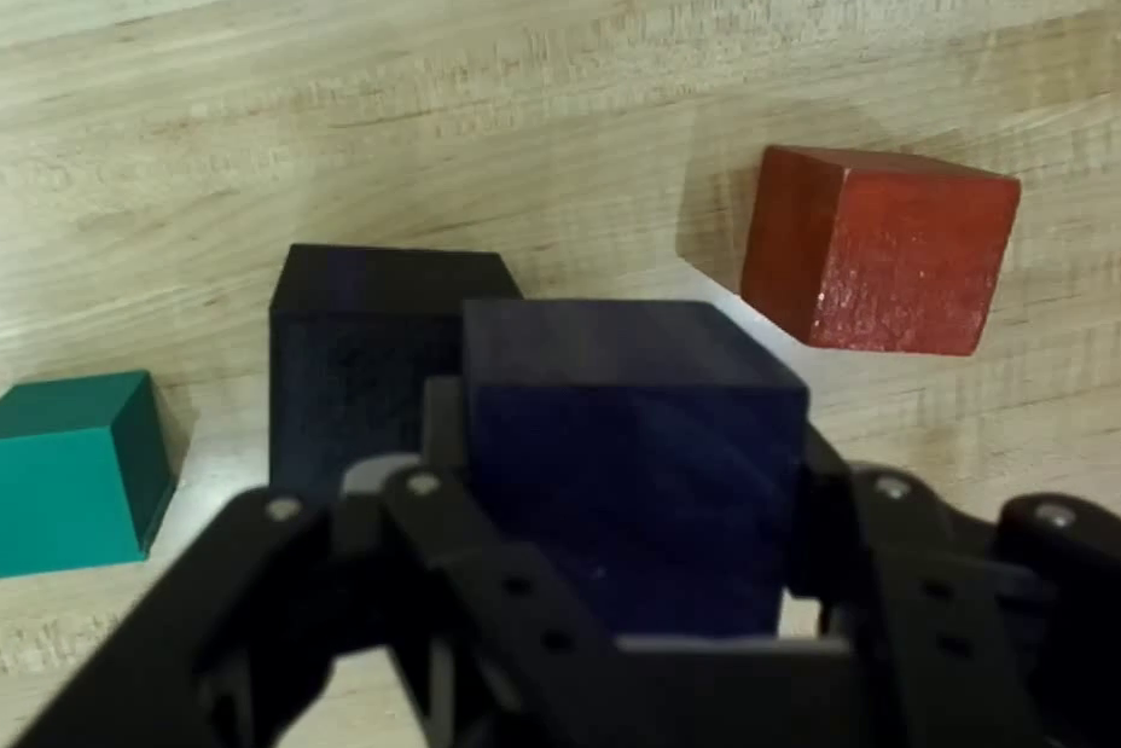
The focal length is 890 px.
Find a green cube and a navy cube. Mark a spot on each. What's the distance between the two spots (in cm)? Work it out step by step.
Green cube: at (59, 454), depth ≈ 24.9 cm
Navy cube: at (633, 406), depth ≈ 13.2 cm
Difference in the image plane ≈ 13.8 cm
Depth difference = 24.9 − 13.2 = 11.7 cm
Straight-line distance = √(difference in the image plane² + depth difference²) = √(13.8² + 11.7²) = 18.1 cm
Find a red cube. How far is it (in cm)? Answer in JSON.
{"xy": [881, 227], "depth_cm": 23.4}
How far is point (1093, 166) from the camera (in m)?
0.286
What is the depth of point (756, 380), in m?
0.135
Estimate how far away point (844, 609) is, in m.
0.114
